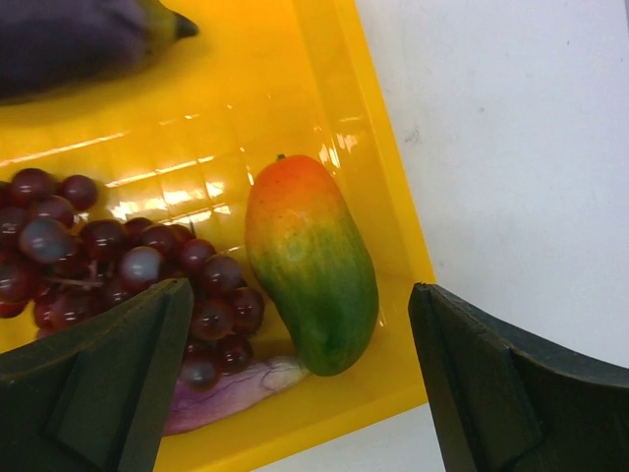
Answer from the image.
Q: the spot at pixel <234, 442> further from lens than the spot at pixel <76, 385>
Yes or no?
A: yes
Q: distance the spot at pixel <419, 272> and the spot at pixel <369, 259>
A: 2.8 cm
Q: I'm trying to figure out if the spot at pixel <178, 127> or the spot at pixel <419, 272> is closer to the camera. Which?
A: the spot at pixel <419, 272>
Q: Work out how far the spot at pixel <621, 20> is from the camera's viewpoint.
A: 31.6 cm
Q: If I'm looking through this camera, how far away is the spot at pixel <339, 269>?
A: 21.8 cm
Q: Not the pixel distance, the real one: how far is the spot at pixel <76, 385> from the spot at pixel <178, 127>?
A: 20.6 cm
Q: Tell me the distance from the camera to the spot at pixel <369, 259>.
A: 23.5 cm
